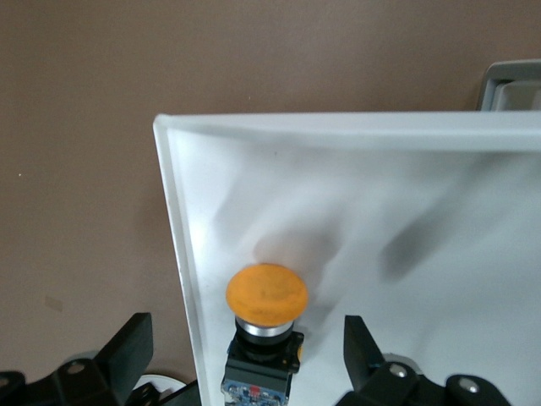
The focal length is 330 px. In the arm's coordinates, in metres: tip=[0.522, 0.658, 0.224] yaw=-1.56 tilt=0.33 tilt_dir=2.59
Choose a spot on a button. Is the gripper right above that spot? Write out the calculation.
Button: pixel (266, 293)
Spot straight below the gripper: (251, 320)
Error right in the image ≈ 0.005 m
Error up in the image ≈ 0.010 m
Image right, in the arm's axes = (cos(yaw), sin(yaw)) = (cos(-1.56), sin(-1.56)) = (0.011, -1.000)
Image up, in the arm's axes = (-sin(yaw), cos(yaw)) = (1.000, 0.011)
Move = error right * image right + error up * image up = 0.005 * (0.011, -1.000) + 0.010 * (1.000, 0.011) = (0.010, -0.005) m
Goal = tip + move = (0.522, 0.658) + (0.010, -0.005) = (0.532, 0.653) m
Length of the move = sqrt(0.010^2 + (-0.005)^2) = 0.011 m
Lined up (within 0.02 m)? 0.011 < 0.02, so yes
